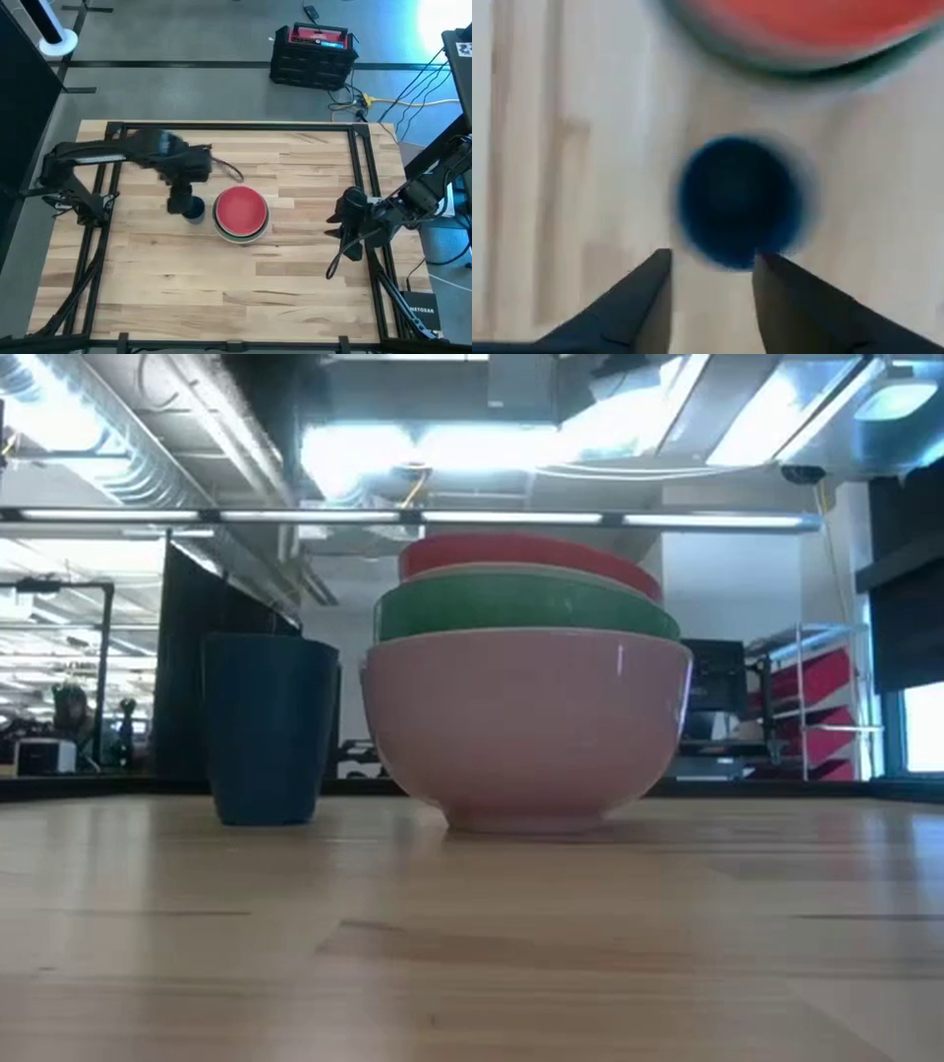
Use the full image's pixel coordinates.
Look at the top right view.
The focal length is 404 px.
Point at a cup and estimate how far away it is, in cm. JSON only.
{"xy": [742, 201], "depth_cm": 33.1}
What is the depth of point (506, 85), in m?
0.333
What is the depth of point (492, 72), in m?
0.333
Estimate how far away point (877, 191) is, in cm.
32.1
